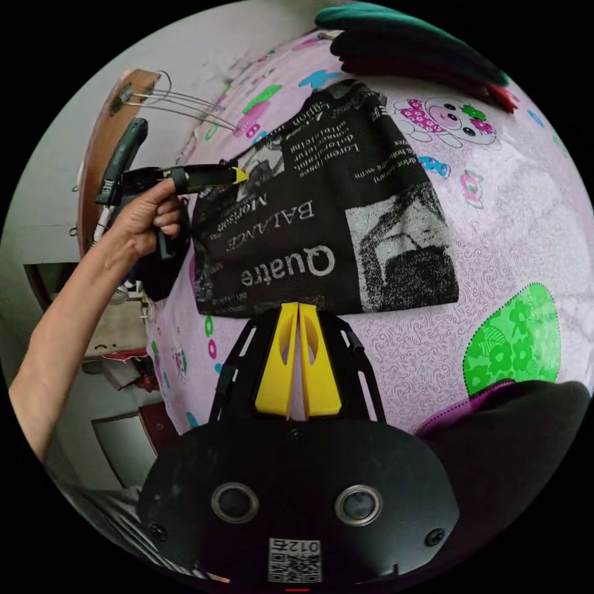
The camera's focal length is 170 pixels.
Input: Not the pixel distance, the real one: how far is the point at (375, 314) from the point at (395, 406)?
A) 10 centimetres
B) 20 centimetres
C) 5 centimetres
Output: A
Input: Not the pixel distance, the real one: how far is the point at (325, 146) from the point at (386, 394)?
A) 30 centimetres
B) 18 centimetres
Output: A
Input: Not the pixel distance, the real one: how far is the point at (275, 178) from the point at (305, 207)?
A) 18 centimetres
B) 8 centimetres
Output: B
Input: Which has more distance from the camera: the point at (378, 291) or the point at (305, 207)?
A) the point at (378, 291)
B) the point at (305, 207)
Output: B
